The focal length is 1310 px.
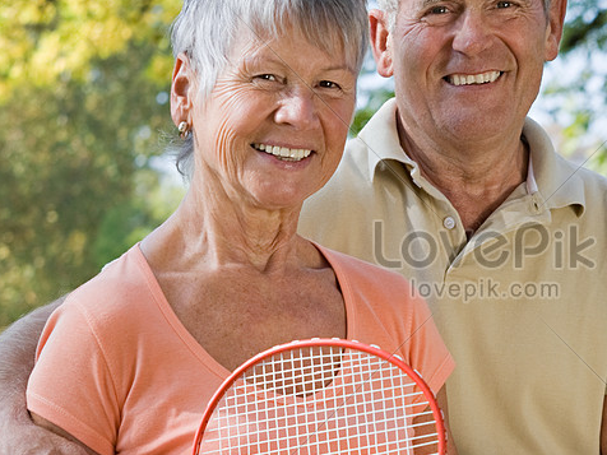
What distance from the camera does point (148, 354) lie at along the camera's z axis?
1.92 meters

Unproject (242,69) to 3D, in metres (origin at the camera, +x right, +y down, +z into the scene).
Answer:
(-0.08, -0.23, 1.93)

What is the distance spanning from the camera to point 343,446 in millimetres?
2045

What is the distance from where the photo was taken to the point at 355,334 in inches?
79.2

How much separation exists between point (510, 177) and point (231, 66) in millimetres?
773

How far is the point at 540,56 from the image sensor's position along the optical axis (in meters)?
2.41

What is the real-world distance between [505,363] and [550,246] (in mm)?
251

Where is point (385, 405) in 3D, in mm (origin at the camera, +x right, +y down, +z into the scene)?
(126, 273, 2007)

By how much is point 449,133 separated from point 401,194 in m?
0.16

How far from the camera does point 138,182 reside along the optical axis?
35016 millimetres

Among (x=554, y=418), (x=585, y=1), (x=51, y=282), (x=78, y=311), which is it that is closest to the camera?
(x=78, y=311)

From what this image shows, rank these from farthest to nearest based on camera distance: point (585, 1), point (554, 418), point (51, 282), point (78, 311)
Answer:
point (51, 282) → point (585, 1) → point (554, 418) → point (78, 311)

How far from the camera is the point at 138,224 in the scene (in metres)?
33.7

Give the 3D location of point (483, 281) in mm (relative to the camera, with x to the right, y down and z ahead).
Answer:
(334, 99, 2417)

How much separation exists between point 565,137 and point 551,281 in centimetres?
826

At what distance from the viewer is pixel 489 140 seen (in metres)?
2.39

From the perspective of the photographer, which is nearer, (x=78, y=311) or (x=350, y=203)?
(x=78, y=311)

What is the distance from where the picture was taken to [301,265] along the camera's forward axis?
211cm

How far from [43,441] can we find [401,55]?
38.2 inches

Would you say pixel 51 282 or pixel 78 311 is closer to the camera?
pixel 78 311

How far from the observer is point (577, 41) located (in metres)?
13.4

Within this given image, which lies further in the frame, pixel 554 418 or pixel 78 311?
pixel 554 418

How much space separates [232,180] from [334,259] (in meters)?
0.24
